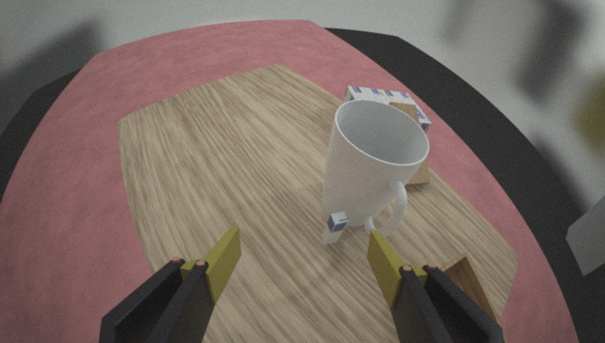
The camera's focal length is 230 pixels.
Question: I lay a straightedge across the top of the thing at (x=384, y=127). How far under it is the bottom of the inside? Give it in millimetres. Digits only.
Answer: 113

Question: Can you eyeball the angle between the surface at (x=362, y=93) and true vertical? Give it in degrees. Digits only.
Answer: 90

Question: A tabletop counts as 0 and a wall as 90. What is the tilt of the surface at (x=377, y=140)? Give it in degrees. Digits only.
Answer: 86

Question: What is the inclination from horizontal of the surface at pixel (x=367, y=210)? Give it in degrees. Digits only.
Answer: 84

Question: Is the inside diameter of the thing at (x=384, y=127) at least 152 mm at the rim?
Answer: no

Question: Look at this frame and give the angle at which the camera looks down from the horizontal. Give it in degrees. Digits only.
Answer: 49

